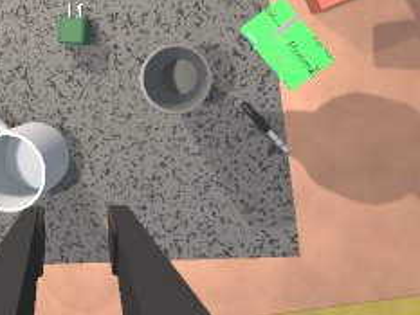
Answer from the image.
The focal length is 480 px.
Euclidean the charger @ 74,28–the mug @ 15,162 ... 18.5 centimeters.
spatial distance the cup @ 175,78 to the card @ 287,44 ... 12.2 centimeters.
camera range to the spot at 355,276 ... 59.0 centimeters.
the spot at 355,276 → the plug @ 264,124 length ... 18.6 centimeters.
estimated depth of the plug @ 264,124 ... 54.8 centimeters.
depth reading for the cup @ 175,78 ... 54.1 centimeters.
